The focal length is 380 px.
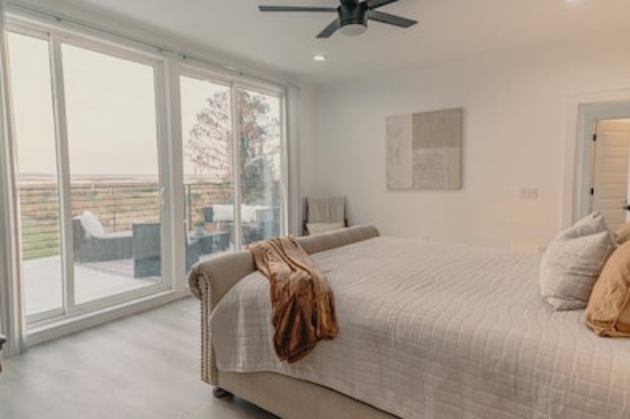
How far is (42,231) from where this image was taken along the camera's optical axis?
10.2 feet

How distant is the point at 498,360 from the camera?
132 centimetres

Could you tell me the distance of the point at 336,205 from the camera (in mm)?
5439

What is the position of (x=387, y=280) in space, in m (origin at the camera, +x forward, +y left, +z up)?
(2.01, -0.38, -0.37)

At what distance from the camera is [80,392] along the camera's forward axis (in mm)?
2315

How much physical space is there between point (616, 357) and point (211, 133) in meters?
4.03

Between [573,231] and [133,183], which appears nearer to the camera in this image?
[573,231]

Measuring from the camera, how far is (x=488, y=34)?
367 cm

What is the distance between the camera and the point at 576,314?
1.54m

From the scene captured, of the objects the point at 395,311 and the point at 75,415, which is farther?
the point at 75,415

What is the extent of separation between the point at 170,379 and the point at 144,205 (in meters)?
1.87

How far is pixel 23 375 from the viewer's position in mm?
2508

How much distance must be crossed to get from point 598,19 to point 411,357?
11.8 feet

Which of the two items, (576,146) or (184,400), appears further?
(576,146)

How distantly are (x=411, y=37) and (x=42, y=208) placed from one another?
362cm

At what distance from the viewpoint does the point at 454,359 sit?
141 centimetres

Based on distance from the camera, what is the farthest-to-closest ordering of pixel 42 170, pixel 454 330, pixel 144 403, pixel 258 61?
pixel 258 61 → pixel 42 170 → pixel 144 403 → pixel 454 330

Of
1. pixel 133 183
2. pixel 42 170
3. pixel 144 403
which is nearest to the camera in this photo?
pixel 144 403

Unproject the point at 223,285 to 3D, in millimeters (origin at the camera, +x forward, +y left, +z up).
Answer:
(2108, 499, -411)

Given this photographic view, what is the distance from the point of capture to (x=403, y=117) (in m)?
4.88

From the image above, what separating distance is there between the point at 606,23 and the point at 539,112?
94 centimetres

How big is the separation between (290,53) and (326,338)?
11.2 ft

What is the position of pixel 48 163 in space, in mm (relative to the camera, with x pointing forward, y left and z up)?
(3089, 2135, 370)
